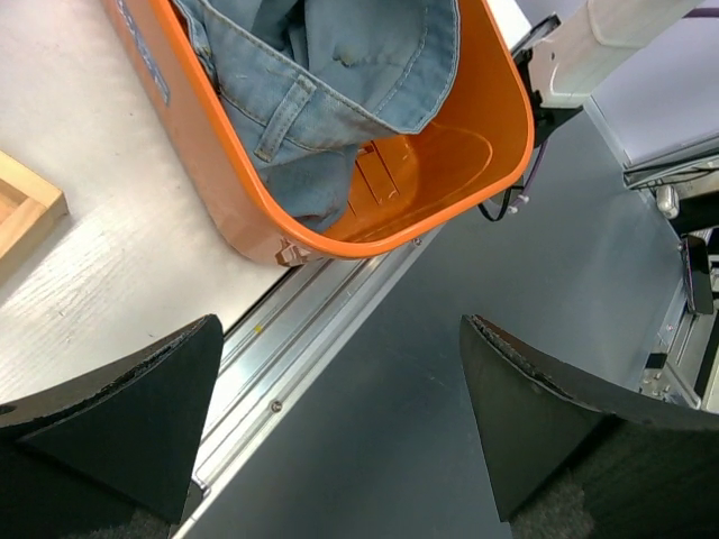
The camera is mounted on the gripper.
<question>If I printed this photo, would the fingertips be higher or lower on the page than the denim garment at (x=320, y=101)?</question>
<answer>lower</answer>
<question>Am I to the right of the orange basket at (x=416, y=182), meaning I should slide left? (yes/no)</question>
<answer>no</answer>
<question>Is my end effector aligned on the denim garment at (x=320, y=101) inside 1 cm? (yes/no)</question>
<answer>no</answer>
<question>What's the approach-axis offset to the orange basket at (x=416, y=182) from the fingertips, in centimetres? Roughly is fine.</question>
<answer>32 cm</answer>
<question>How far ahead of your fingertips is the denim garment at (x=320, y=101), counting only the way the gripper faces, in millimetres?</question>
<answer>171 mm</answer>
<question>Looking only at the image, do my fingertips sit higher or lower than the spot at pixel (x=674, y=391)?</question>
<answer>higher</answer>
